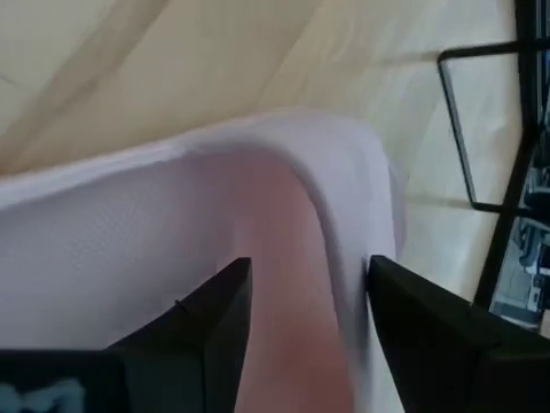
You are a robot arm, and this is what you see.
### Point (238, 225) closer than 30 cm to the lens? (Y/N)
Y

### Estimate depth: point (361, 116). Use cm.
20.1

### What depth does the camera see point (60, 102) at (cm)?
9.0

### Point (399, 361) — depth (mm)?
85

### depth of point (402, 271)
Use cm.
9.3

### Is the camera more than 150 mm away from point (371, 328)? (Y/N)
N

